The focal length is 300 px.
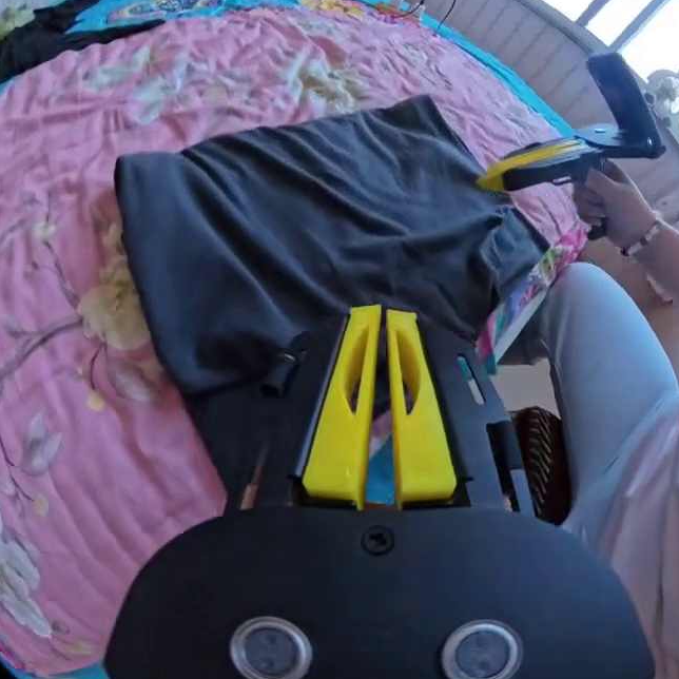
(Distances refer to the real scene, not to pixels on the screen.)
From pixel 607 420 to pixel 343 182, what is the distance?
55.4cm

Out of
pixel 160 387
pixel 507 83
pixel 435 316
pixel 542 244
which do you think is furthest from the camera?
pixel 507 83

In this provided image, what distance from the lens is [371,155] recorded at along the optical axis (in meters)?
0.397

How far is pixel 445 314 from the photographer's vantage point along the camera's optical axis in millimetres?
349

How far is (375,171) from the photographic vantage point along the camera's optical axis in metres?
0.388

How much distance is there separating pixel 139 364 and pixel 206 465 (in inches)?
4.30

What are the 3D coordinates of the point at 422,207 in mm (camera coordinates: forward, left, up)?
(390, -117, 192)

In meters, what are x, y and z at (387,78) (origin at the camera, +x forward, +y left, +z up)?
(0.529, -0.090, 0.620)

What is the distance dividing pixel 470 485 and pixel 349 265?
0.292 metres

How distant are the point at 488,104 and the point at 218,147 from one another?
82.5cm

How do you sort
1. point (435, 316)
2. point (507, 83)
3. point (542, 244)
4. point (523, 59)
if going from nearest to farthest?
point (435, 316), point (542, 244), point (507, 83), point (523, 59)

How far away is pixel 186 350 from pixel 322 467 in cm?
23.2

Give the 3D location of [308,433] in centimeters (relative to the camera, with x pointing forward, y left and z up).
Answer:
(7.7, 0.9, -2.5)

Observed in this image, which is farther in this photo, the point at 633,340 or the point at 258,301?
the point at 633,340

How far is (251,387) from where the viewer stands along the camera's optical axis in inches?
10.62

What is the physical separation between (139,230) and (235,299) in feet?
0.409

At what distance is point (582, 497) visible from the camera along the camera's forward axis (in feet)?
1.033

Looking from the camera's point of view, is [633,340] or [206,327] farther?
[633,340]

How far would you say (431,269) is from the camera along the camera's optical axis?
35.9 cm

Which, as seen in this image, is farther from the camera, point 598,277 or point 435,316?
point 598,277

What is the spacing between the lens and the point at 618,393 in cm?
34.7

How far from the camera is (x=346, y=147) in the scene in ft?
1.265

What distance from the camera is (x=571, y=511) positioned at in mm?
314
